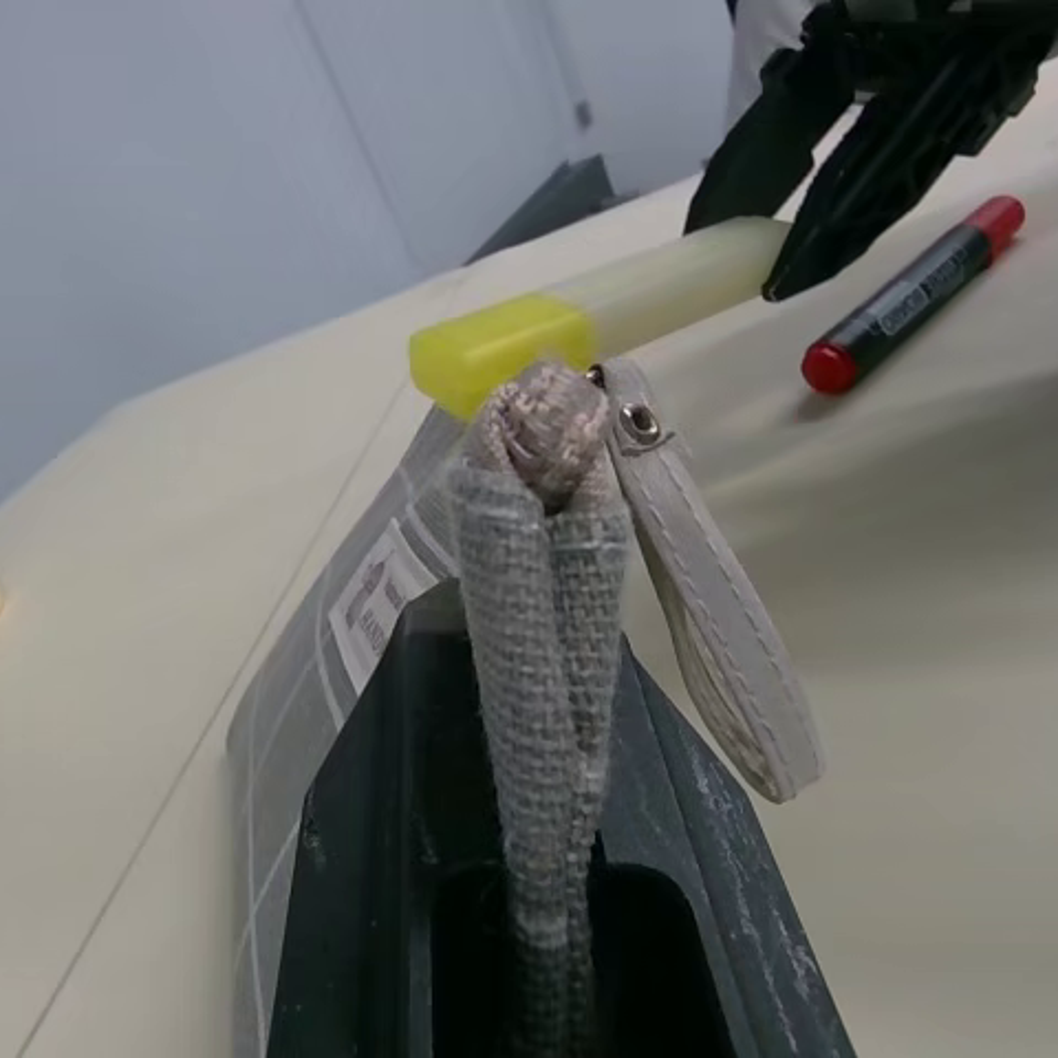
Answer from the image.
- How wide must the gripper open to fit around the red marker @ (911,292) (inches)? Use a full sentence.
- The width of the red marker @ (911,292) is 0.7in.
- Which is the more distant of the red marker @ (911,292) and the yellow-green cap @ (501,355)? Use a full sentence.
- Given the red marker @ (911,292) and the yellow-green cap @ (501,355), the farther one from the lens is the red marker.
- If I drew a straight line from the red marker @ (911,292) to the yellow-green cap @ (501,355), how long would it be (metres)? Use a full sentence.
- The Euclidean distance from the red marker @ (911,292) to the yellow-green cap @ (501,355) measures 0.183m.
